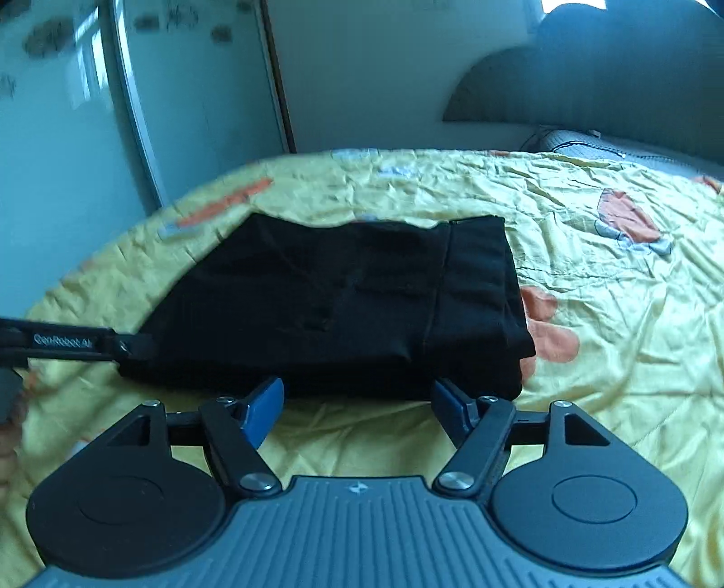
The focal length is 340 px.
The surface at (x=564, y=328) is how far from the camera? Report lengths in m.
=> 0.195 m.
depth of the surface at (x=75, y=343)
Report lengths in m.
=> 0.133 m.
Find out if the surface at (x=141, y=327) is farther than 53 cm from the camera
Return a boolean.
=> False
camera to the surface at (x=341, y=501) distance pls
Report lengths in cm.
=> 5.3 cm.
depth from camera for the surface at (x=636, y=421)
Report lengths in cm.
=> 13.0 cm.
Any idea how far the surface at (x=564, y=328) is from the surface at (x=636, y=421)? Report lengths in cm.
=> 8.2 cm.
